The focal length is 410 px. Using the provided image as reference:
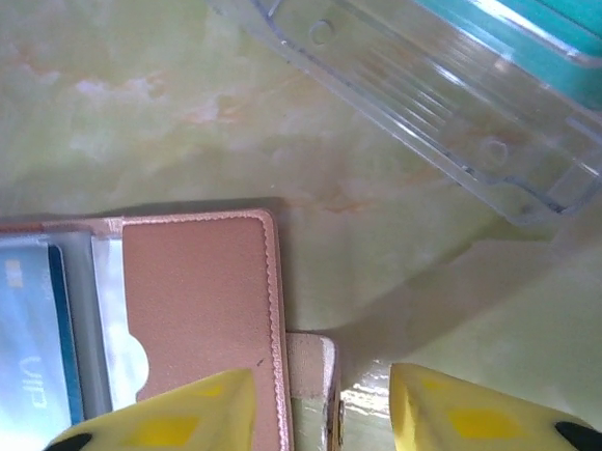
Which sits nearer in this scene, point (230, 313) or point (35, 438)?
point (230, 313)

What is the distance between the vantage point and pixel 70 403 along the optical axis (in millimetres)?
157

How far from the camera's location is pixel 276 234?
0.437 feet

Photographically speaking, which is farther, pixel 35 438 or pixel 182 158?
pixel 35 438

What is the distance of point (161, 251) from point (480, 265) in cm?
10.8

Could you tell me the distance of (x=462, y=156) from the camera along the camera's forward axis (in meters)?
0.11

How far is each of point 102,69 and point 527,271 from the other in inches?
6.34

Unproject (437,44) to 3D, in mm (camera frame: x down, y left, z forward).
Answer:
(-51, -38, 112)

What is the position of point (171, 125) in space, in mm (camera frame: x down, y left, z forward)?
(-35, 46, 144)

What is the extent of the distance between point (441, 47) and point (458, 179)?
0.04 meters

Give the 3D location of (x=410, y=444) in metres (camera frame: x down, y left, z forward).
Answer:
(0.041, -0.021, 0.075)

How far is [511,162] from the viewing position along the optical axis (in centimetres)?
10.8

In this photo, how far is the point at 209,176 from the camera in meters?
0.14

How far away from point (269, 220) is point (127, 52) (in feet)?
0.27

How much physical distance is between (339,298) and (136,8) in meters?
0.12

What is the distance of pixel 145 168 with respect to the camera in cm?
14.9

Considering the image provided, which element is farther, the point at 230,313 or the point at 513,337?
the point at 230,313

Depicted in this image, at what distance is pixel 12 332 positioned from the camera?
0.17m

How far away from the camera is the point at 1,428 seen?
0.566ft

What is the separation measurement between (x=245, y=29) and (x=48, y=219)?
0.366ft

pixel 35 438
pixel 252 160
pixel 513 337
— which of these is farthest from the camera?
pixel 35 438

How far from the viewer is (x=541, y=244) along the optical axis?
0.11m

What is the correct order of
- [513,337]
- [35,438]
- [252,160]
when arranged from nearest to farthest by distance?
[513,337] → [252,160] → [35,438]
